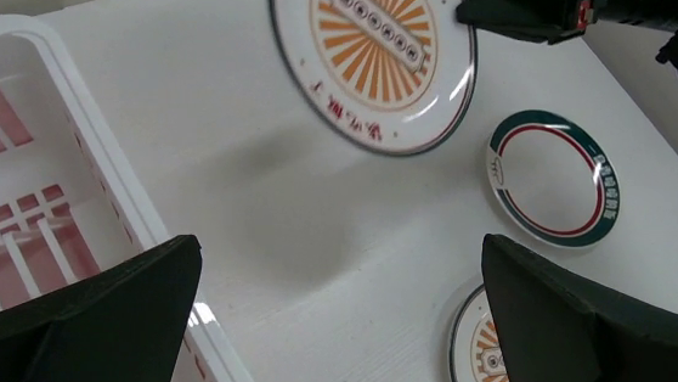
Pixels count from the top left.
Would a person facing the camera need to reach to their right to get the white plate near x=480, y=381?
A: no
B: yes
A
Is it false that the dish rack near x=58, y=209 sits left of the photo's centre?
A: no
B: yes
A
